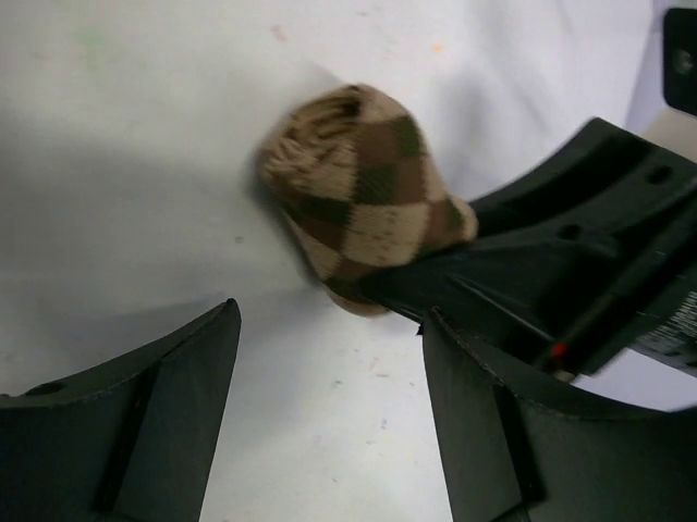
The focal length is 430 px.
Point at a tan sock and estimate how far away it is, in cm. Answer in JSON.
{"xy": [350, 171], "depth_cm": 13.1}
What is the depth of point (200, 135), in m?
0.139
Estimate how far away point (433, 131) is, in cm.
24.1
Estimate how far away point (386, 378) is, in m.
0.261
